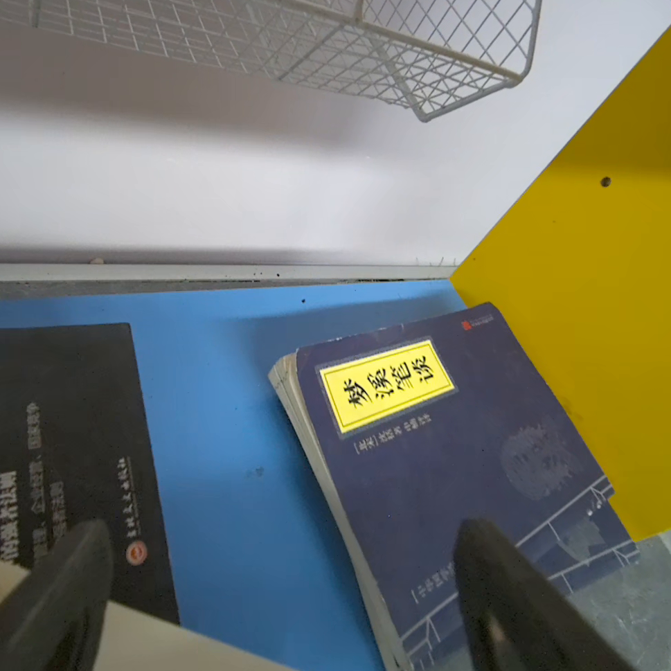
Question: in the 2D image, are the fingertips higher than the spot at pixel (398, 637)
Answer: Yep.

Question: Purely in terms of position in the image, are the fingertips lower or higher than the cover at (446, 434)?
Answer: Lower.

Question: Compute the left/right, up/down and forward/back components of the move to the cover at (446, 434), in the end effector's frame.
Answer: Right by 9.7 cm; down by 9.4 cm; forward by 13.2 cm.

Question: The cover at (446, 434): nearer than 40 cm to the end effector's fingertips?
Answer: Yep.

